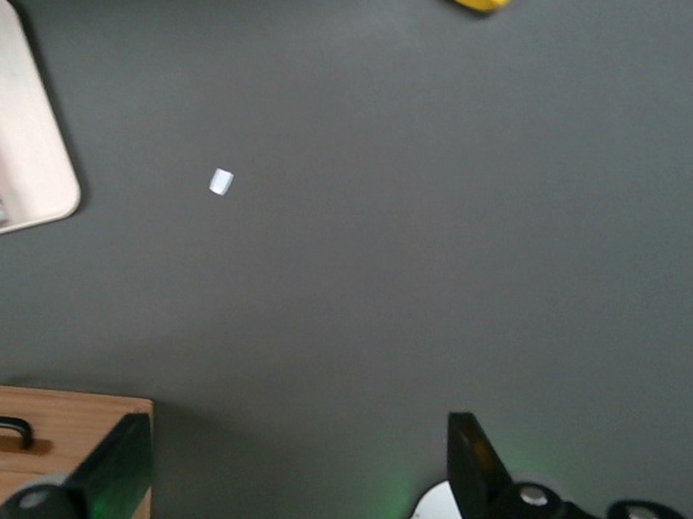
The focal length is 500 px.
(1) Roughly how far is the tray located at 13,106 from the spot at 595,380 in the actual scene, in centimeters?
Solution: About 84.8 cm
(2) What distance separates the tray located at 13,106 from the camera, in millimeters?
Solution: About 583 mm
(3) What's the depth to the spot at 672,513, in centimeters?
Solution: About 9.2 cm
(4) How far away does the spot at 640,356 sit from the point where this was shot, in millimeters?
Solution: About 723 mm
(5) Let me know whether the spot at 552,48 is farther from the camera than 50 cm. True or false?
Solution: True
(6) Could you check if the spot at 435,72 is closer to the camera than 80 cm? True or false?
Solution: True
